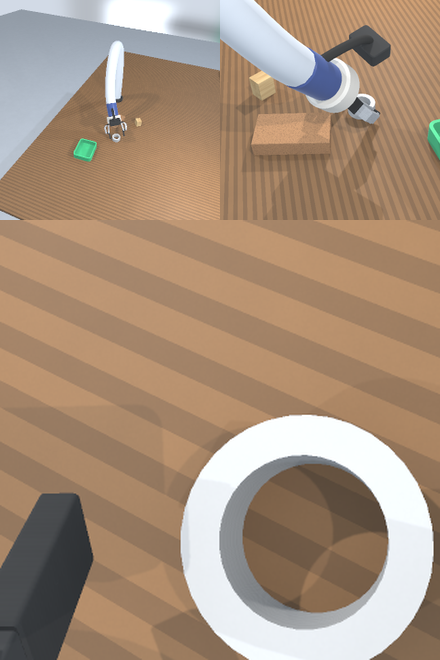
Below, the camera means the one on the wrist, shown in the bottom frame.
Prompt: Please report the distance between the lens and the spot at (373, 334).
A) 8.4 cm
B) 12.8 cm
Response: B)

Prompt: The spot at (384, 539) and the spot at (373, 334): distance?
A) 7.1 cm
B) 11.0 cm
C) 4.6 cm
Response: C)

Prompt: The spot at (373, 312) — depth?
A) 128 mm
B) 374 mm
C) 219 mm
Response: A)

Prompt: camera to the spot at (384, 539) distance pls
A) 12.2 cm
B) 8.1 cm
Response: A)

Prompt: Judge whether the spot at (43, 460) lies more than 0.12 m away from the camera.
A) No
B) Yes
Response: B)

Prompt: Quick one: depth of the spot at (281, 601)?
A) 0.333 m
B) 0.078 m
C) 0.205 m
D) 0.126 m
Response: D)

